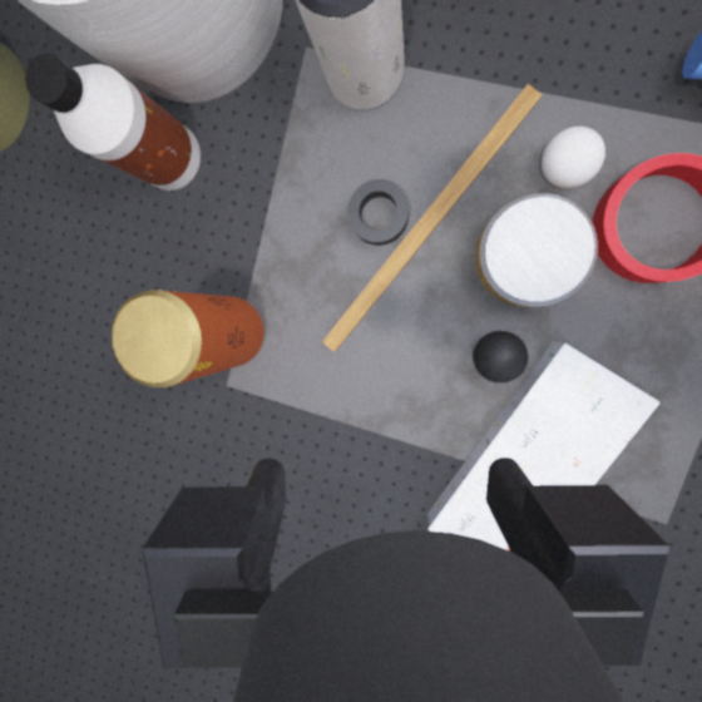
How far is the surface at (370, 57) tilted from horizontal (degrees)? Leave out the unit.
90
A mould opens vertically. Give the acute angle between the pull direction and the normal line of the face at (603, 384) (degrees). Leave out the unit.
0
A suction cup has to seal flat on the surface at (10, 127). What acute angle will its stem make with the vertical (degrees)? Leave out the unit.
90
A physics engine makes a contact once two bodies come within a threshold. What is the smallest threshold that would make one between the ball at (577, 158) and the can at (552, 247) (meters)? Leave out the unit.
0.010
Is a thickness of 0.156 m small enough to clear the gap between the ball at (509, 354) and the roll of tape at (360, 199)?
nope
